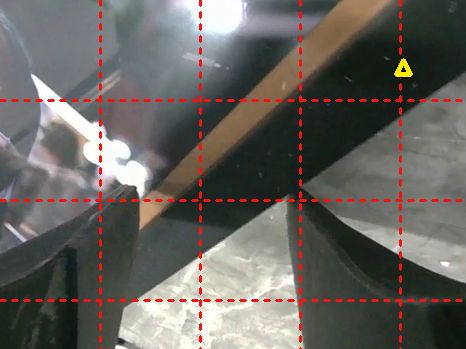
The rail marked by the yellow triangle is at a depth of 0.10 metres.
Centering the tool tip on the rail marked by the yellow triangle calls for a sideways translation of 0.04 metres to the right.
